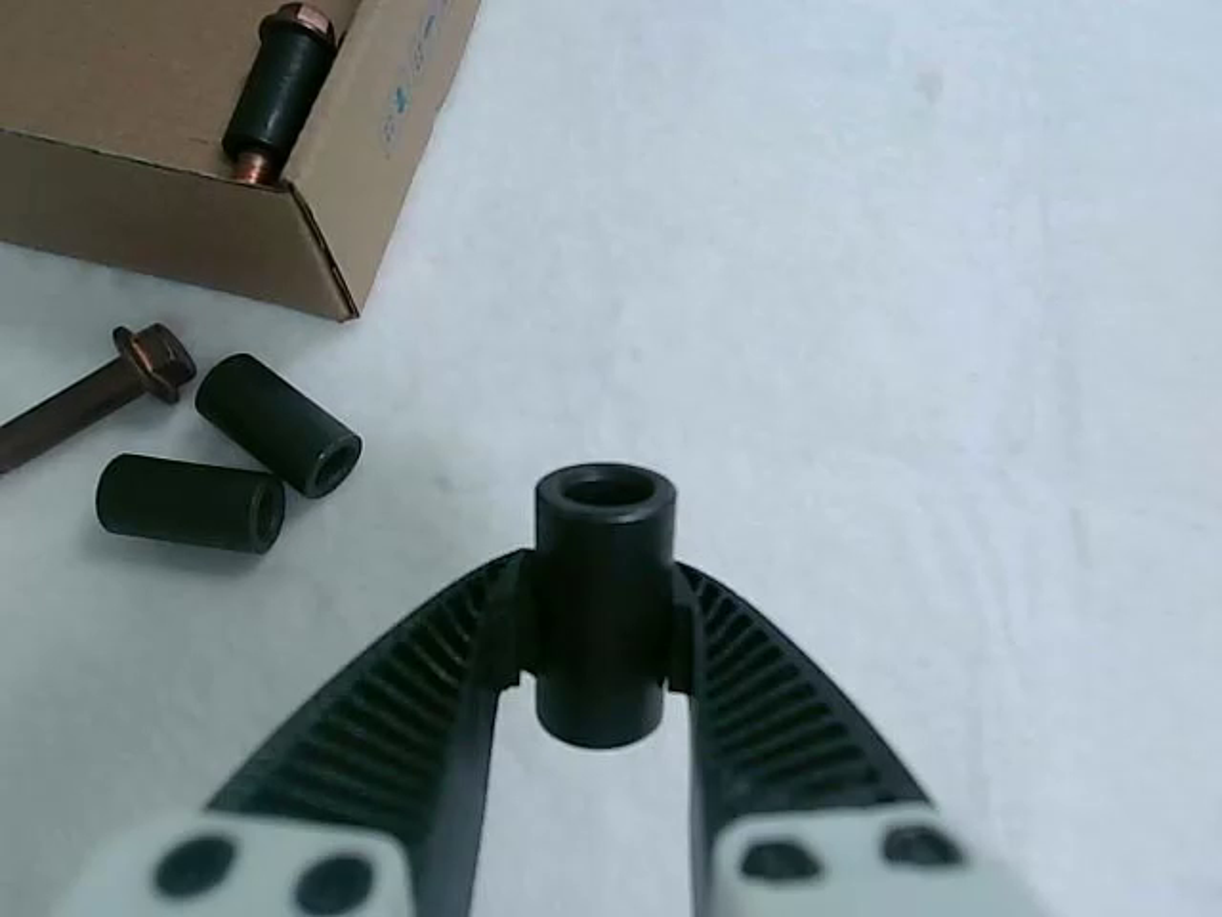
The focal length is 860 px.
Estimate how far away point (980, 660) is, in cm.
19.7
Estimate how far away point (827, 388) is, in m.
0.219
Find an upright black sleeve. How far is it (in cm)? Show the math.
Pixel: (604, 574)
Endpoints: (610, 463), (610, 747)
Span in the image = 747 - 463 = 284 px
Real span ~ 4.3 cm
Distance from the camera = focal length * real span / span in the image = 860 * 4.3 / 284 = 13.0 cm
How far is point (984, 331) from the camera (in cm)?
22.4
